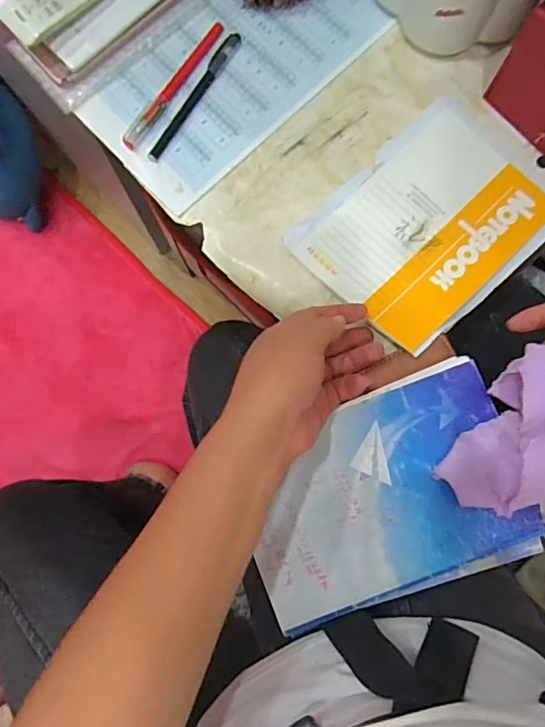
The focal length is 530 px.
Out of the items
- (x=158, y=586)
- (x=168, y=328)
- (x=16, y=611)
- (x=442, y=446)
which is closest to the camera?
(x=158, y=586)

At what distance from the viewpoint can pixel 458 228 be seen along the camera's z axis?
0.47 metres

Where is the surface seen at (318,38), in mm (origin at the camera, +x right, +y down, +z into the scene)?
(43, -301, 498)

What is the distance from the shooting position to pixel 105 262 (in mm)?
1069

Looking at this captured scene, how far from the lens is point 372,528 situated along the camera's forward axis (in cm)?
39.4

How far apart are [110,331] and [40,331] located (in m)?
0.14

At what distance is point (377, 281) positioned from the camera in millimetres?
454

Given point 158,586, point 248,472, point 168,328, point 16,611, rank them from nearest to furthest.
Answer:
point 158,586 → point 248,472 → point 16,611 → point 168,328

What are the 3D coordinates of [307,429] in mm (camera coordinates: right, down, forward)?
(23, 43, 346)

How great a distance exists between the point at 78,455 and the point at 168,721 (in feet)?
2.76

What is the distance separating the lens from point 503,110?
0.48 meters

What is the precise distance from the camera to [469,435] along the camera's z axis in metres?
0.40

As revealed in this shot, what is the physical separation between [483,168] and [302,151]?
16.2 cm

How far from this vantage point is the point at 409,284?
0.45 metres

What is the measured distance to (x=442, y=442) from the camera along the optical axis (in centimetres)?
40.1

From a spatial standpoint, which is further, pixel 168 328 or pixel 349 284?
pixel 168 328

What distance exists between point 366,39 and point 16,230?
2.782 feet

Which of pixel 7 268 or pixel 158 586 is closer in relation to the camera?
pixel 158 586

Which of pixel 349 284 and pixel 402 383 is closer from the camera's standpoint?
pixel 402 383

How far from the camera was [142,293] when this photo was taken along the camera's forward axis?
3.485 feet

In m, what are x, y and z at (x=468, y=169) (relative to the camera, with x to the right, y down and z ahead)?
(0.175, -0.172, 0.478)

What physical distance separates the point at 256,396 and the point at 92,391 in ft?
2.66

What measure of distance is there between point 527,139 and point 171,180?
320 mm
